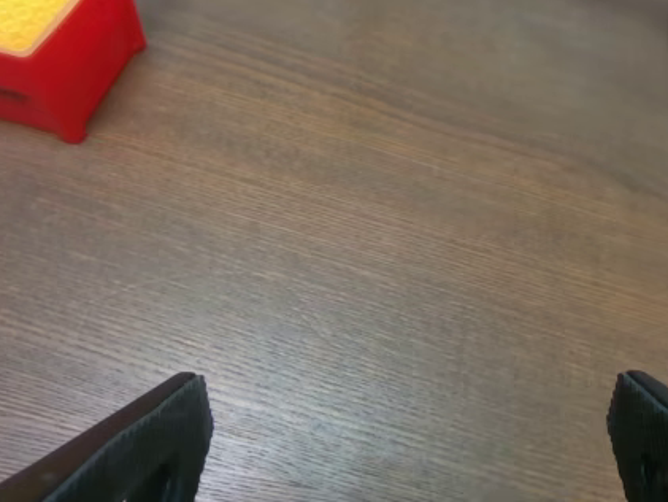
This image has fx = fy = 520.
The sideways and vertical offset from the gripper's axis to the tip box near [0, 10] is 18.9 cm to the left and 4.9 cm up.
